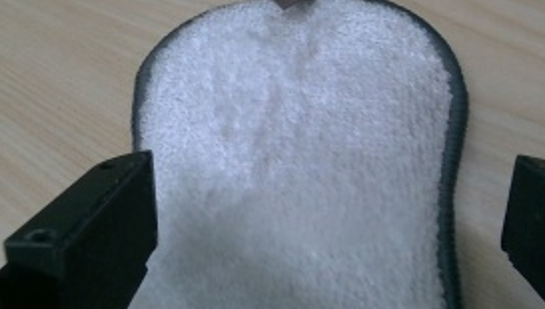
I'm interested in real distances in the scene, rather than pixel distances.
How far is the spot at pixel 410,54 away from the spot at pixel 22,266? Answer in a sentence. Between the spot at pixel 410,54 and the spot at pixel 22,266, the distance is 12.1 centimetres.
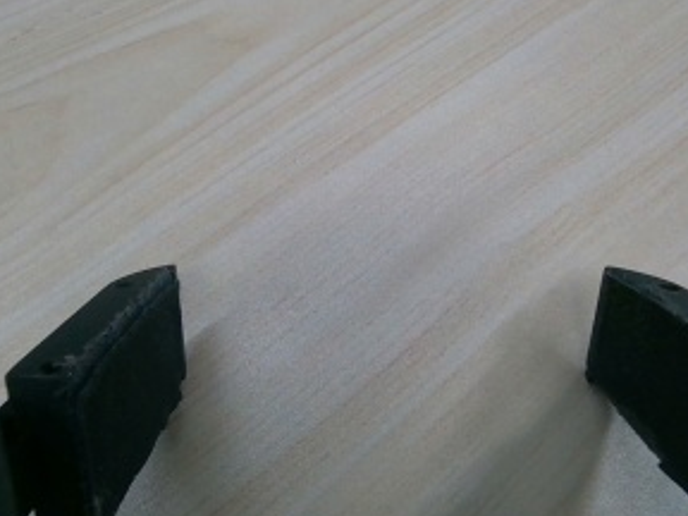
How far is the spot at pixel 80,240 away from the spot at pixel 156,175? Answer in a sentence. Between the spot at pixel 80,240 and the spot at pixel 156,175, the distance is 2.4 centimetres.
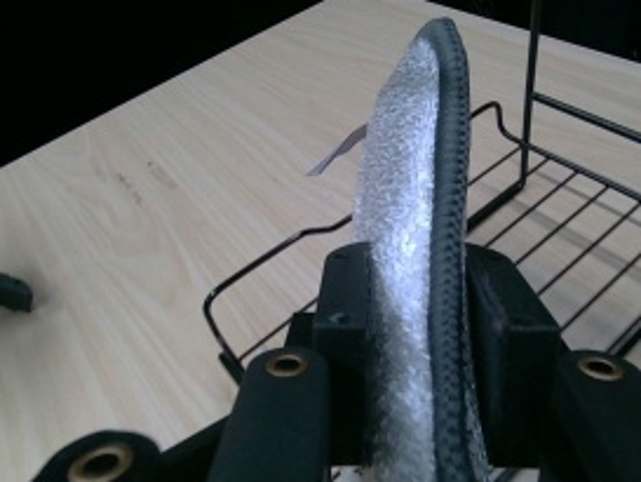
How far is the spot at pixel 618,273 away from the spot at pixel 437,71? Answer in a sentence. Between the spot at pixel 618,273 and the spot at pixel 437,71, the distance is 18.6 centimetres.
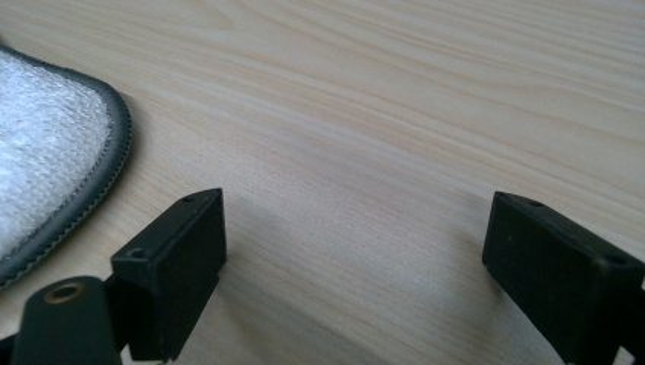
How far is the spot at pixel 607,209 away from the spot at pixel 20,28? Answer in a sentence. Between the spot at pixel 607,209 and the spot at pixel 20,28, the distance is 25.7 centimetres.
